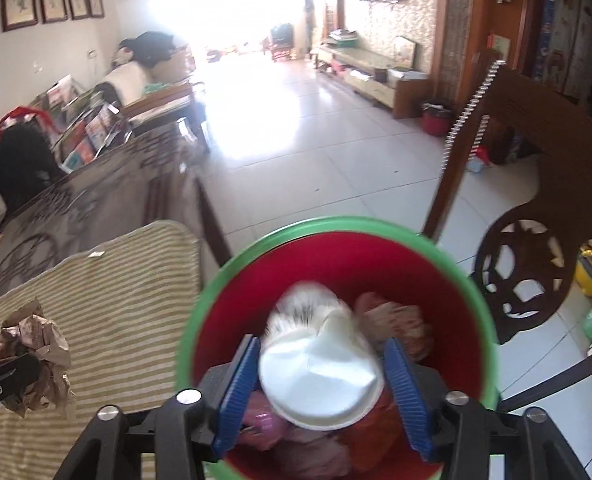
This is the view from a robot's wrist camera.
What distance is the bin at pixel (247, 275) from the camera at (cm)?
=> 25.2
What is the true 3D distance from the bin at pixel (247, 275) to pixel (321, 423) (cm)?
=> 17.2
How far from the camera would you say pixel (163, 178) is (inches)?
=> 18.1
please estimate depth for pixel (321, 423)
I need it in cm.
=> 9.3
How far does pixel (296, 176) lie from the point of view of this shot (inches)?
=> 67.7
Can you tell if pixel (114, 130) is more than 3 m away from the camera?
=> No
